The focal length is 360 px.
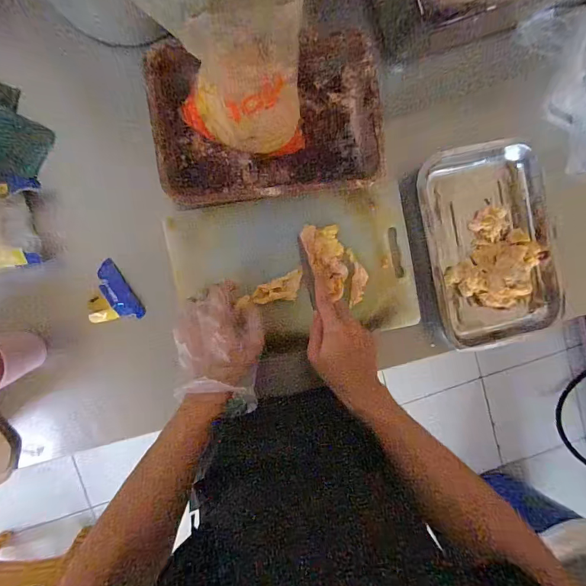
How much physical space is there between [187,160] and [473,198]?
0.436 meters

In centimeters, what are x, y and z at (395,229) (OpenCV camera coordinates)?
(15.4, -9.5, 55.0)

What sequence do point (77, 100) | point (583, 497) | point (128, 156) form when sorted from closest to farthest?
point (77, 100), point (128, 156), point (583, 497)

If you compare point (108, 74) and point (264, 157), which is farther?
point (108, 74)

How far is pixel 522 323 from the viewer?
1.920 ft

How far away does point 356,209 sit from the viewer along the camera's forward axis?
1.752 ft

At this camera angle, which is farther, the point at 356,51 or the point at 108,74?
the point at 108,74

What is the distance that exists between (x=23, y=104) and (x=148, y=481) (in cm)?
66.1

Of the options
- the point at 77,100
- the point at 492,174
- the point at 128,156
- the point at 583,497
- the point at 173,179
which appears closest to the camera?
the point at 173,179

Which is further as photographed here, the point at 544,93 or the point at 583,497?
the point at 583,497

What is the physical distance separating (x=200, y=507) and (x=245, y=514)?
0.172ft

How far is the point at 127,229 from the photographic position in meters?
0.822

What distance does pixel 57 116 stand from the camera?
674 millimetres

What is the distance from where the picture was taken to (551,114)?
58.1 centimetres

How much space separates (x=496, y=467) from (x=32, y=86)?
6.176 ft

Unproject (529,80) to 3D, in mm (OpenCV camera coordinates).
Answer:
(370, -331, 585)

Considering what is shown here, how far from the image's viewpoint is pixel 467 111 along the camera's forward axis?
1.975 ft

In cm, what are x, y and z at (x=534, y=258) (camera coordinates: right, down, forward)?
(37.6, -5.2, 56.9)

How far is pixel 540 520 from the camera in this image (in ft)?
4.527

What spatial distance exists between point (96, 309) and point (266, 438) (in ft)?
0.975

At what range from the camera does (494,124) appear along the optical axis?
1.992 feet

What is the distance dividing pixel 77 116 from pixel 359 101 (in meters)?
0.547

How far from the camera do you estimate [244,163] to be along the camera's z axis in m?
0.521
